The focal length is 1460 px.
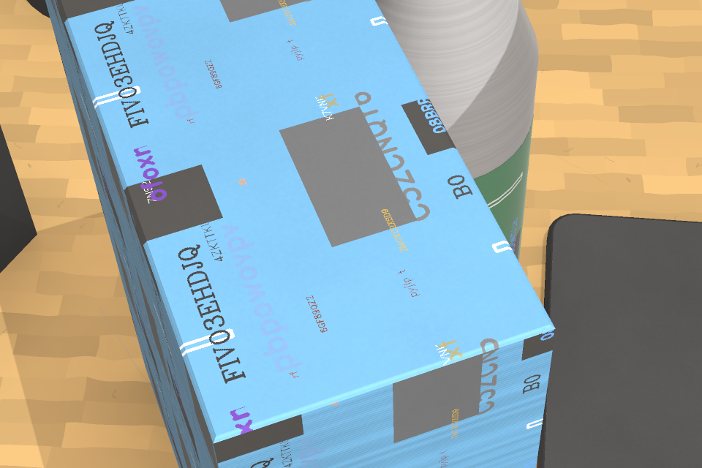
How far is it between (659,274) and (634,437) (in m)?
0.067

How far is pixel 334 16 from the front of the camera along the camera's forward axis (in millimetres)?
300

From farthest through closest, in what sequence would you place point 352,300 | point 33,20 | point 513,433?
point 33,20, point 513,433, point 352,300

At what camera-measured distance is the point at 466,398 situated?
0.854ft

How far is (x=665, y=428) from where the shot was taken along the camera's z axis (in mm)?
478

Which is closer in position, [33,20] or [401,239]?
[401,239]

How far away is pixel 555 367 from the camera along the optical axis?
0.493 meters

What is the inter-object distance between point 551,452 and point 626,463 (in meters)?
0.024

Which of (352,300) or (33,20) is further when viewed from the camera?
(33,20)

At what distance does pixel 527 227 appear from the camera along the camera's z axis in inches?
21.25

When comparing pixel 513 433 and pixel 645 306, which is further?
pixel 645 306

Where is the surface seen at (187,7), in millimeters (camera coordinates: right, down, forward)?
(-34, -47, 303)

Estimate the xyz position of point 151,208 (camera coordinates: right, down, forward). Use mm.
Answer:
(-37, -5, 271)

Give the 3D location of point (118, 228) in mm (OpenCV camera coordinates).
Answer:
(-57, -1, 357)

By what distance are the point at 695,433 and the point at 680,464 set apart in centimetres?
1.3

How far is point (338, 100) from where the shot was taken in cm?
28.5

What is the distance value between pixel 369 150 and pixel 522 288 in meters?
0.042

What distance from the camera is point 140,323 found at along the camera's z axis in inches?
16.31

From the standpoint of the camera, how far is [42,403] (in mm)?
501

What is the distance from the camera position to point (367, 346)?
251mm

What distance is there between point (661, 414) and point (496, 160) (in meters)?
0.126

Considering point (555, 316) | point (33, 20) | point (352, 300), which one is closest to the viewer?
point (352, 300)

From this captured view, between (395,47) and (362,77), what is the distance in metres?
0.010
